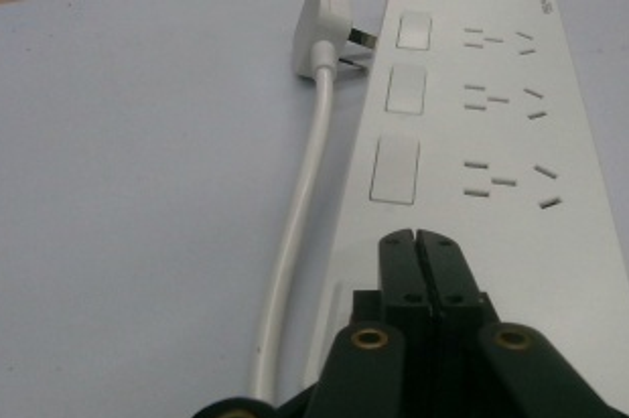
Sweeping across the picture rightward, which of the power strip or the white plug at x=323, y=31 gets touched first?
=> the white plug
If the power strip had been mistakenly moved to exactly where the white plug is, which way would it need to go back in the image, left or right?
=> right
If objects were handed over in order from the top of the image to the bottom, which of the power strip or the white plug would be handed over first?
=> the white plug
